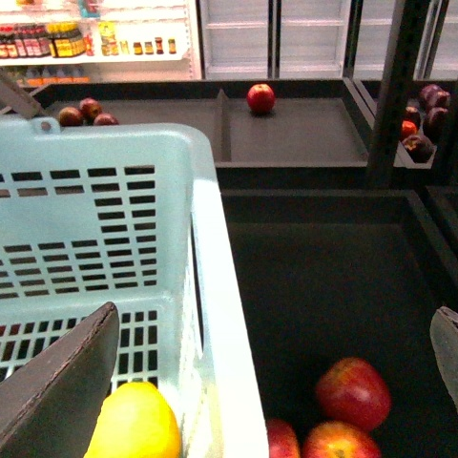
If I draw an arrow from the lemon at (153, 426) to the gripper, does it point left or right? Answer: Right
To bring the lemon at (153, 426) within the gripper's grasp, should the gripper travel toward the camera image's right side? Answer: No
